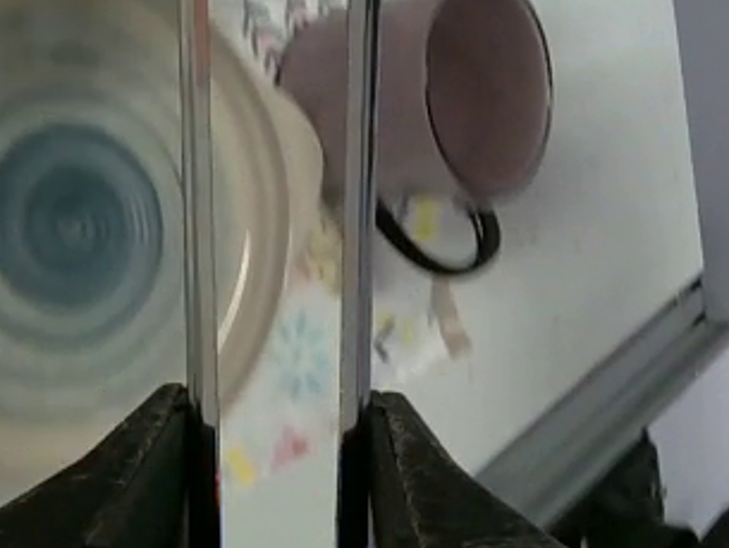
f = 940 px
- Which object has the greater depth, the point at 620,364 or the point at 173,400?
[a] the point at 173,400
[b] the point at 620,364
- b
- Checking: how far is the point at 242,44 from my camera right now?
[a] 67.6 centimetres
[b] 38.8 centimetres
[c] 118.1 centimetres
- b
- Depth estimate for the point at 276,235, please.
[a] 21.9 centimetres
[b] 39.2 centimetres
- b
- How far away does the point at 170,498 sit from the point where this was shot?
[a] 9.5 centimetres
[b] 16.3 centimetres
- a
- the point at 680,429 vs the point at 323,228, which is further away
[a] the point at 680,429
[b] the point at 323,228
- a
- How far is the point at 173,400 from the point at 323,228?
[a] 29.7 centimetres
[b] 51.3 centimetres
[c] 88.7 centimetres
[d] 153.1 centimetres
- a
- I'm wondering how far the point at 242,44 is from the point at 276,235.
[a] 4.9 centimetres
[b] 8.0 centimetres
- b
